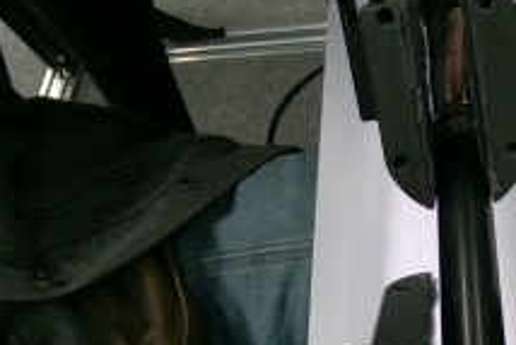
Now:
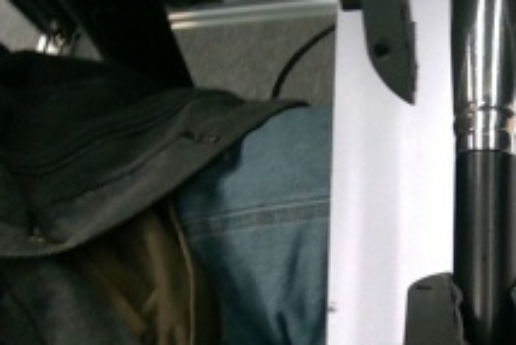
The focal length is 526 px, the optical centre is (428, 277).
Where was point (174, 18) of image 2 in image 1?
[174, 52]
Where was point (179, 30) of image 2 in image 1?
[179, 64]
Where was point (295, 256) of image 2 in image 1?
[284, 295]
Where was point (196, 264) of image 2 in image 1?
[190, 303]
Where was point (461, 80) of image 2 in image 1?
moved
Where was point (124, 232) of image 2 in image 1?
[123, 274]
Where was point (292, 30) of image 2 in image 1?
[291, 65]
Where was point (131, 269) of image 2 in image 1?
[129, 308]
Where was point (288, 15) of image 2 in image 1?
[287, 51]
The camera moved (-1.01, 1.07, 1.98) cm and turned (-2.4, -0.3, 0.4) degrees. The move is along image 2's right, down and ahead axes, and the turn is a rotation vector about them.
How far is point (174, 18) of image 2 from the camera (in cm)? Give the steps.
In image 1: (174, 52)
Lens distortion: small
Without the rotation = (174, 52) rotated by (2.4, 0.3, -0.4) degrees = (171, 28)
Disparity in y = 28 - 18 = 10 px
Pixels from centre = 28 - 277 = -249 px
Depth = (focal length * move down - pixels from centre * move ahead) / disparity = (526 * 1.07 - (-249) * 1.98) / 10 = (562.82 - (-493.02)) / 10 = 1055.84 / 10 = 105.6 cm
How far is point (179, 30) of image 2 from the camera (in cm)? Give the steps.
In image 1: (179, 64)
Lens distortion: small
Without the rotation = (179, 64) rotated by (2.4, 0.3, -0.4) degrees = (176, 40)
Disparity in y = 40 - 30 = 10 px
Pixels from centre = 40 - 277 = -237 px
Depth = (focal length * move down - pixels from centre * move ahead) / disparity = (526 * 1.07 - (-237) * 1.98) / 10 = (562.82 - (-469.26)) / 10 = 1032.08 / 10 = 103.2 cm
